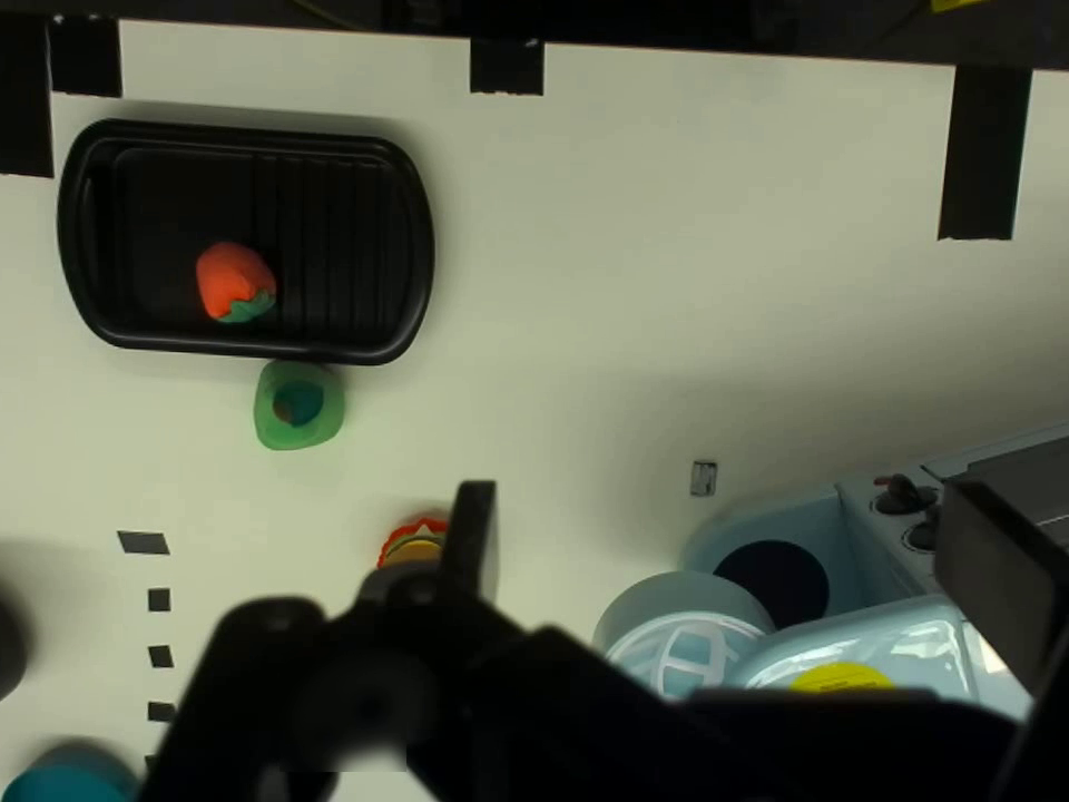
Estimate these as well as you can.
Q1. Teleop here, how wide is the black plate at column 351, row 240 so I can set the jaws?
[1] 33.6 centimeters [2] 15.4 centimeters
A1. 2

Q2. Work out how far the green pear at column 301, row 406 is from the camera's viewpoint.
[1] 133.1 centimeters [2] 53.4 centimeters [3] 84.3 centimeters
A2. 2

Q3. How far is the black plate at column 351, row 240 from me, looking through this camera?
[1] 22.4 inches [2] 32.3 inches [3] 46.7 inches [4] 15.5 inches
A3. 1

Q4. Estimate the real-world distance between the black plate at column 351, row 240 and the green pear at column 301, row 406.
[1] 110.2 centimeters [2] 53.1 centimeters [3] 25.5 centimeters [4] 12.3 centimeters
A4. 4

